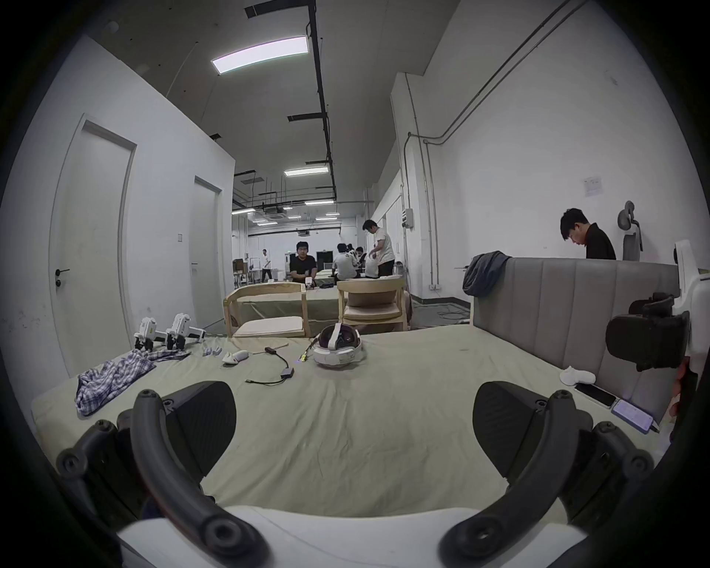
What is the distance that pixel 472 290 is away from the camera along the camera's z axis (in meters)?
0.920

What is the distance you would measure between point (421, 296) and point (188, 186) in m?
4.337

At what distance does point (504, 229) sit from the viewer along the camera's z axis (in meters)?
2.203

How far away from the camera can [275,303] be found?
6.741 feet

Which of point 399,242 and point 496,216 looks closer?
point 496,216

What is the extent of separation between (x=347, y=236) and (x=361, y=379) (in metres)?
6.919

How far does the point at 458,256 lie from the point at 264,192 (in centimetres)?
741.3

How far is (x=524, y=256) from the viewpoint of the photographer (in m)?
1.908

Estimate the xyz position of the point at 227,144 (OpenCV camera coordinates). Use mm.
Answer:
(-4266, -4662, 5137)

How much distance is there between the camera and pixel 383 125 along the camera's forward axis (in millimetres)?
5143

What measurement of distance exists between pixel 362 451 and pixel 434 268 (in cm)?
379.1

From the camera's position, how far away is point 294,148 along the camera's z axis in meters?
6.016

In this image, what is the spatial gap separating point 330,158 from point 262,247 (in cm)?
381.9

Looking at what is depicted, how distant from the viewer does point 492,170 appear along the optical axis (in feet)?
7.214

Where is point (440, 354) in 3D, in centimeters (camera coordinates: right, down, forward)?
(33.9, 27.8, 76.6)

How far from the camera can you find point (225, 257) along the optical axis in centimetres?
334.4

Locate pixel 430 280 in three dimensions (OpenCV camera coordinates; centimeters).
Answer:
(142.7, -7.3, 381.8)

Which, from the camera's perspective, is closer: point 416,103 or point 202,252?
point 202,252

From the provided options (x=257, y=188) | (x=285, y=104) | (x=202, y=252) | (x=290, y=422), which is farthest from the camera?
(x=257, y=188)

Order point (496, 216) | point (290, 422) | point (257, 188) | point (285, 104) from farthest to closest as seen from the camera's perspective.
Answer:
point (257, 188), point (285, 104), point (496, 216), point (290, 422)

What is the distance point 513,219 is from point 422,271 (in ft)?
6.535

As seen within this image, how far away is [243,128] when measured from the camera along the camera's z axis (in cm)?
460.1

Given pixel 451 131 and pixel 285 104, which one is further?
pixel 285 104
